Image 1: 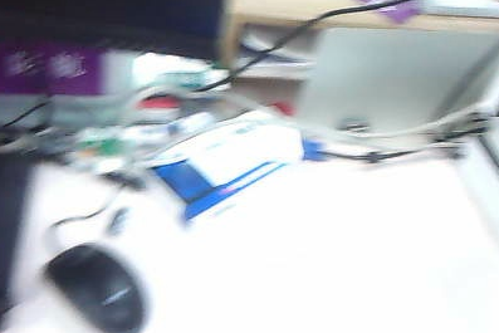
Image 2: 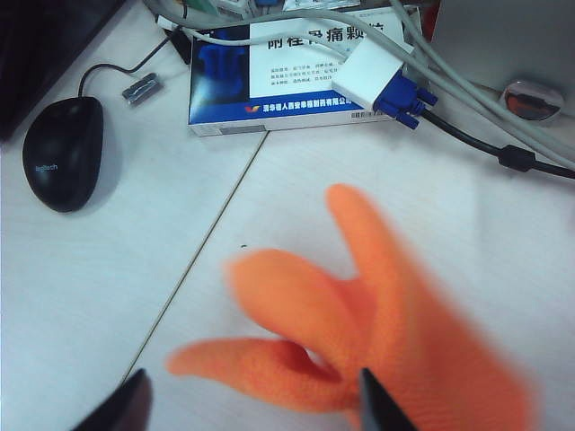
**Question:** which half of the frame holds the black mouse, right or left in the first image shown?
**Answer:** left

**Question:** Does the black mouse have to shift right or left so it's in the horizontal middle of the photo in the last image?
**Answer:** right

